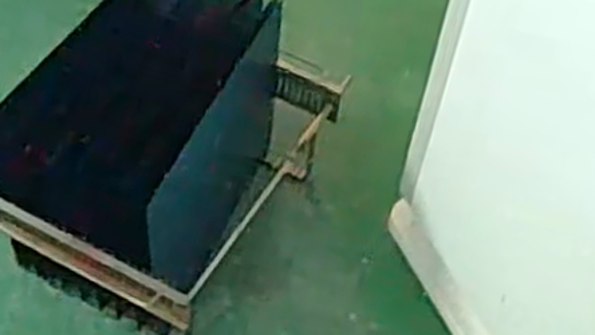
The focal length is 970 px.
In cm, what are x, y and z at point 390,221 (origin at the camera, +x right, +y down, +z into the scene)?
(19.0, 11.2, 200.4)

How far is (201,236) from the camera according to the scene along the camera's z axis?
1.664 m

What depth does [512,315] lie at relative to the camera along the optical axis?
1.612 m

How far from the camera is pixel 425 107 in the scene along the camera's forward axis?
5.685 ft

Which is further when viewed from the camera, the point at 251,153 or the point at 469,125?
the point at 251,153

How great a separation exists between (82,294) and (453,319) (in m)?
0.687

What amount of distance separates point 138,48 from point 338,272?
602 mm

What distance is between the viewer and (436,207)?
69.50 inches

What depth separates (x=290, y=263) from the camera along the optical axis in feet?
6.316

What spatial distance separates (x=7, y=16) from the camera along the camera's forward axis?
2.284m

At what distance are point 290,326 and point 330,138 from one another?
1.367 feet

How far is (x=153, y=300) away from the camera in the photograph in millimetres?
1550

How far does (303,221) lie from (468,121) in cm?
48.9

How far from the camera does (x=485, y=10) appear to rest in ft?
4.807

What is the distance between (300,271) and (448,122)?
1.480 feet

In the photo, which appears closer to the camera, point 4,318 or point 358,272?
point 4,318

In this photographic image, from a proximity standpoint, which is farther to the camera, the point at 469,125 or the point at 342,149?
the point at 342,149

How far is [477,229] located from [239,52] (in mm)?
501

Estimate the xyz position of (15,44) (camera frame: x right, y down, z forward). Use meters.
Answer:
(-0.659, -0.287, 2.227)

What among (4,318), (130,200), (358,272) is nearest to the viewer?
(130,200)

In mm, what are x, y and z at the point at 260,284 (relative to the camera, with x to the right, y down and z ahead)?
(-73, 232, 1912)

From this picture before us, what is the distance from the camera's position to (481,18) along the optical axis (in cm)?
147.6

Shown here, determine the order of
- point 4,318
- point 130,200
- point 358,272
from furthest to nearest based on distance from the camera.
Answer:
1. point 358,272
2. point 4,318
3. point 130,200
